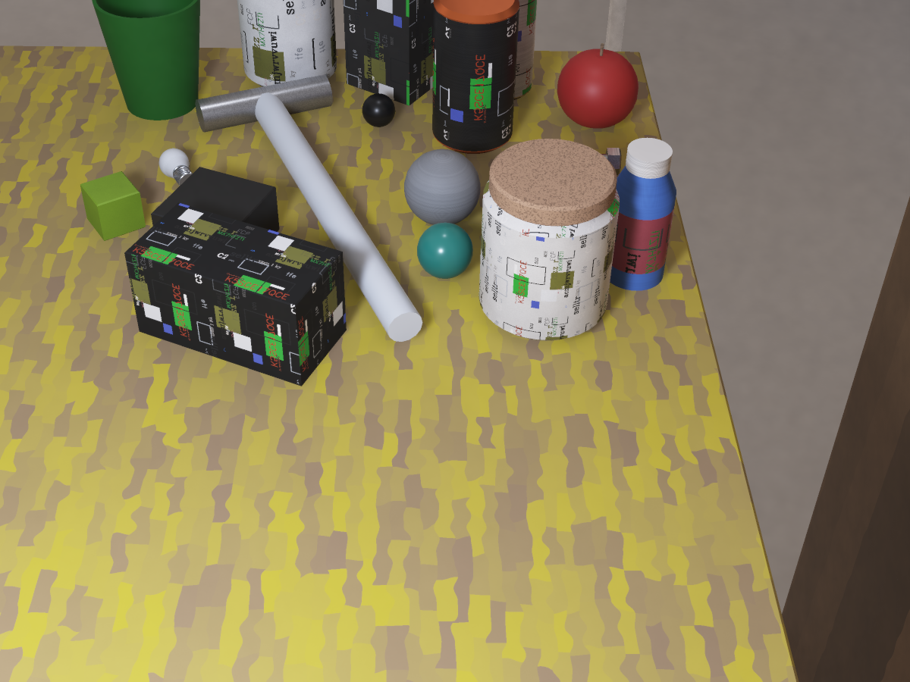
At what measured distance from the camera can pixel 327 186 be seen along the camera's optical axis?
958 millimetres

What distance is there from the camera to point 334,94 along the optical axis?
43.58 inches

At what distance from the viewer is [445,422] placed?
80.9cm

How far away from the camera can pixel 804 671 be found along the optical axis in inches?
64.92

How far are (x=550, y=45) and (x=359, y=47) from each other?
2.024 meters

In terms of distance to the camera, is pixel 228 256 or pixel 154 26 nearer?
pixel 228 256

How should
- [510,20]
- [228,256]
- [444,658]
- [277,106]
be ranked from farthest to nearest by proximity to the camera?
1. [277,106]
2. [510,20]
3. [228,256]
4. [444,658]

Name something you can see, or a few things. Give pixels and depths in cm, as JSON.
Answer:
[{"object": "hammer", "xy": [317, 187], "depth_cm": 95.8}]

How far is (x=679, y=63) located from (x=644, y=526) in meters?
2.394

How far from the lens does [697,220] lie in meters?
2.515

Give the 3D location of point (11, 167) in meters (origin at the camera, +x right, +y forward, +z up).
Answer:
(-0.350, 1.014, 0.137)

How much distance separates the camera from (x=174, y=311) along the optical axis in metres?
0.839

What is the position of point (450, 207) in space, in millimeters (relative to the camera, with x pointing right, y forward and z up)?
(-4, 932, 97)

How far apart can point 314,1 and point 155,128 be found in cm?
16.8

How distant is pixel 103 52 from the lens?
3.785 feet

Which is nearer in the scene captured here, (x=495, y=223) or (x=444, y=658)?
(x=444, y=658)

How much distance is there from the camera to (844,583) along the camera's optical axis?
4.909ft

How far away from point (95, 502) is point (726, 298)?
5.707 feet
